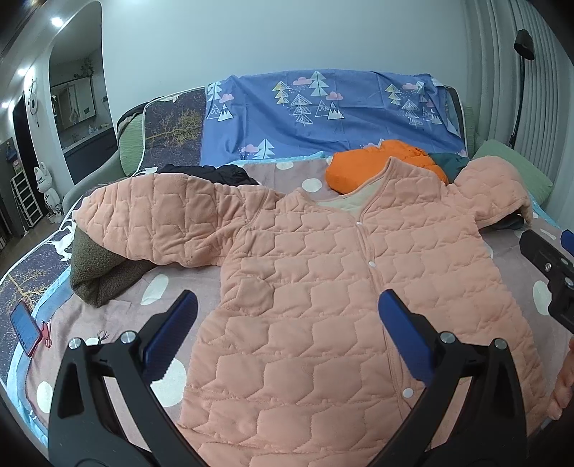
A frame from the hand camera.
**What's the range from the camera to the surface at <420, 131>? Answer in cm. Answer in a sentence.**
The z-distance from the camera to the surface at <420, 131> is 94.5 cm.

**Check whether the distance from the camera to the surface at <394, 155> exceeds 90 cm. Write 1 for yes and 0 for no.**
0

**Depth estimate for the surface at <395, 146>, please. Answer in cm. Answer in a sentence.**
The distance between the camera and the surface at <395, 146> comes out to 55.2 cm.

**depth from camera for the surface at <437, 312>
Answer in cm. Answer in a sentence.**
Measured from the camera, the surface at <437, 312> is 22.0 cm away.

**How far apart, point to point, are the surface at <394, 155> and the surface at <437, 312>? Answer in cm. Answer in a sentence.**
As the crow flies, the surface at <394, 155> to the surface at <437, 312> is 41.8 cm.

